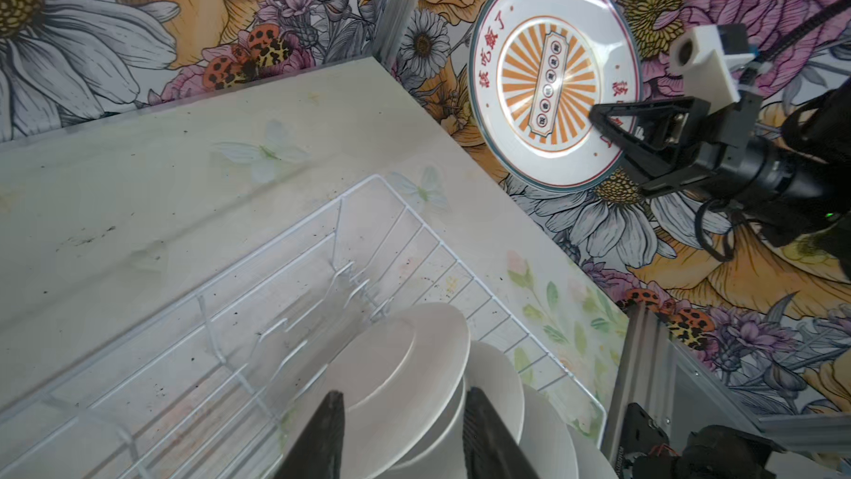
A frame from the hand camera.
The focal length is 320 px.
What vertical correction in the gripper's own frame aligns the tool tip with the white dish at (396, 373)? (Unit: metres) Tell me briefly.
It's 0.102 m down.
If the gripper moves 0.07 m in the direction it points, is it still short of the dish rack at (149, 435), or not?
yes
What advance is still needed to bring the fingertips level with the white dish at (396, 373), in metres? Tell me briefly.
The white dish at (396, 373) is 0.100 m ahead.
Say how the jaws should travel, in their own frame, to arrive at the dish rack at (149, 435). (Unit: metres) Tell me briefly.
Shift 0.209 m left, 0.173 m down and 0.103 m forward.
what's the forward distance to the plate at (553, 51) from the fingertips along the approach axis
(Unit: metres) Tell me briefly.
Close to 0.265 m.
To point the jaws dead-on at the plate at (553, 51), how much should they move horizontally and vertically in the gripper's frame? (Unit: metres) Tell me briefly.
Move 0.140 m right and 0.093 m up.
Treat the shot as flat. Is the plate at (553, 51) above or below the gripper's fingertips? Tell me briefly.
The plate at (553, 51) appears above the gripper's fingertips in the shot.
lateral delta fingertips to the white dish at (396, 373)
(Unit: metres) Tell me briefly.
Looks like 0.005 m left.
